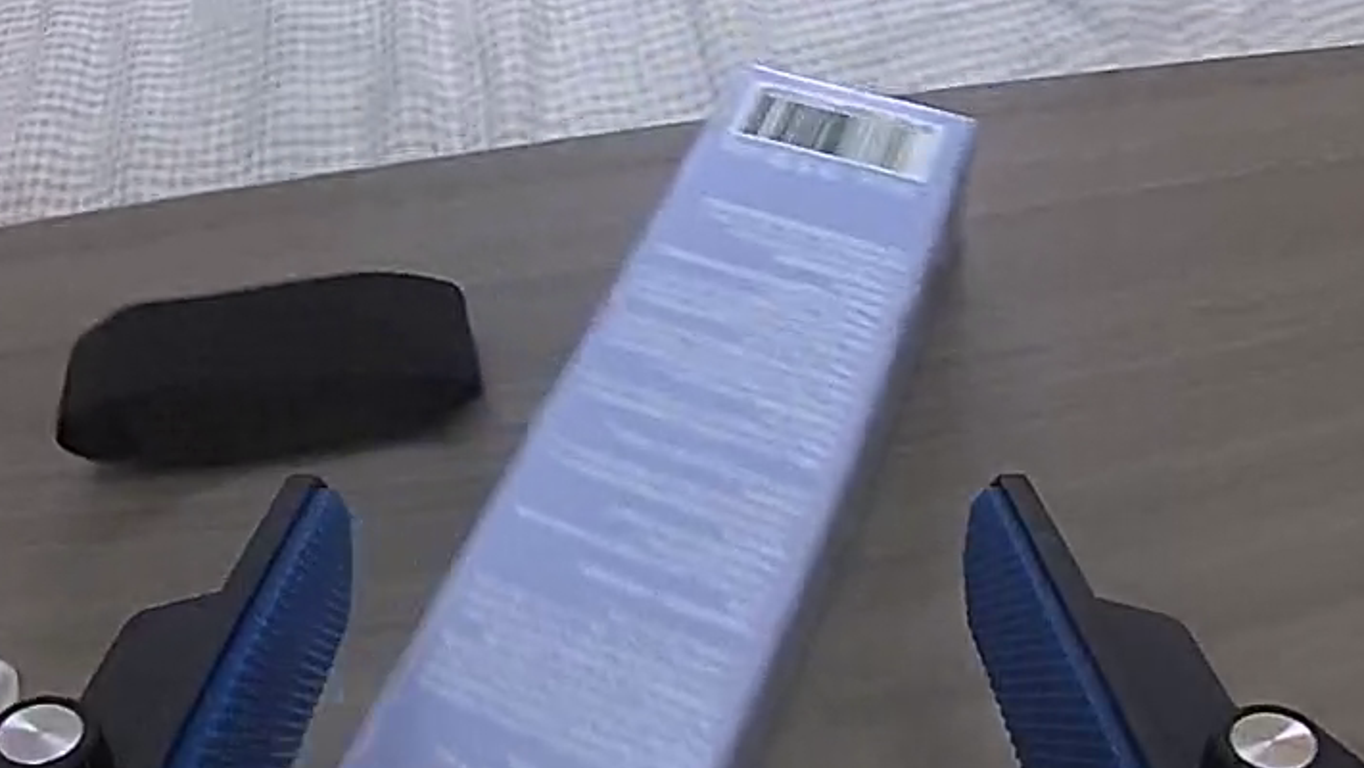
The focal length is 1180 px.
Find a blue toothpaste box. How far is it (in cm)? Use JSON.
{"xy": [549, 753], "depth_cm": 13.4}
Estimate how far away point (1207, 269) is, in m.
0.210
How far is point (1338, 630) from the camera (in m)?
0.161
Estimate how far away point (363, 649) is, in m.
0.177
